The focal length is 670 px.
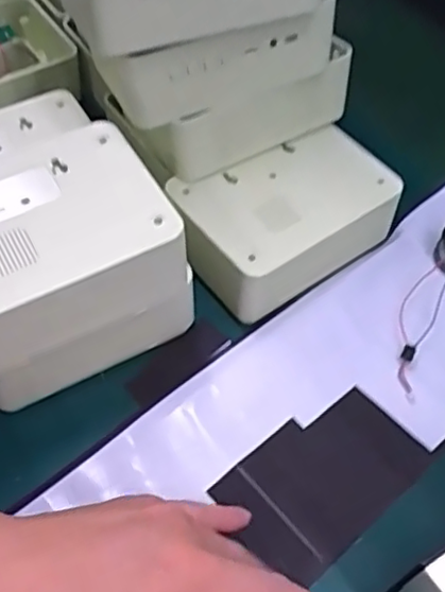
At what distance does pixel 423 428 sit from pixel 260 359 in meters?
0.109

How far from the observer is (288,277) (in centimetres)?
44.8

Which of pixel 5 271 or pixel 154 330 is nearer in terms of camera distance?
pixel 5 271

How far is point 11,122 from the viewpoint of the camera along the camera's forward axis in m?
0.482

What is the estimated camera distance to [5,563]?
0.254 meters

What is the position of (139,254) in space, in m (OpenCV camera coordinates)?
(-0.043, -0.022, 0.349)

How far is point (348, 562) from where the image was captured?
1.230 ft

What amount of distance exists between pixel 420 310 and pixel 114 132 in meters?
0.236

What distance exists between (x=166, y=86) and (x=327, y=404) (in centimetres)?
21.9

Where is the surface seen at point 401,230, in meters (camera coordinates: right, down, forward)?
(0.132, -0.048, 0.505)

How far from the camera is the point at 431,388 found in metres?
0.438

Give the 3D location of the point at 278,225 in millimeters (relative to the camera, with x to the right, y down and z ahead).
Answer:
(37, -47, 448)

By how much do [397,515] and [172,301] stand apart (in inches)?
7.11

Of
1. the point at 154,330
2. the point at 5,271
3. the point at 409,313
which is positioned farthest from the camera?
the point at 409,313

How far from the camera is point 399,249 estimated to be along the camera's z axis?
1.623 ft

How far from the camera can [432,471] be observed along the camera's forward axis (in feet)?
1.343

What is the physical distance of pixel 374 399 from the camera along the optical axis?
17.14 inches

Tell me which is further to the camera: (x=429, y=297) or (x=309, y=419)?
(x=429, y=297)

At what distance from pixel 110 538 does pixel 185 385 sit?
164 mm

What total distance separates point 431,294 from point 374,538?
6.87 inches

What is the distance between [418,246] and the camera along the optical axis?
0.497 meters

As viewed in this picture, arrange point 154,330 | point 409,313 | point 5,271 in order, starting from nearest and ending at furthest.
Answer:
point 5,271
point 154,330
point 409,313
